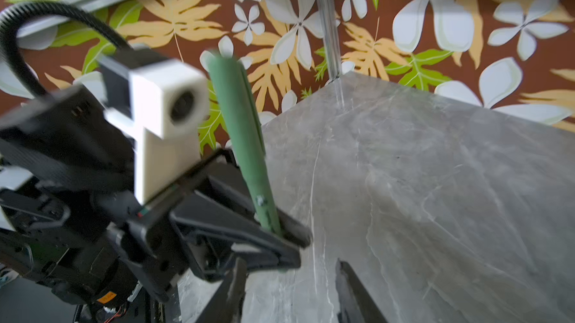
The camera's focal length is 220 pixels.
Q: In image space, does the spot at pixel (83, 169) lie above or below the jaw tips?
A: above
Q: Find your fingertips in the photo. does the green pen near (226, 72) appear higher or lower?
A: higher
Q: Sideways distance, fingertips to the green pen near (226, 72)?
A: left 22 mm
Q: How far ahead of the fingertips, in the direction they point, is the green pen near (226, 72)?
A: 28 mm
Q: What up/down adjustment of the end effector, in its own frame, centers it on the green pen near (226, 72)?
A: up 75 mm
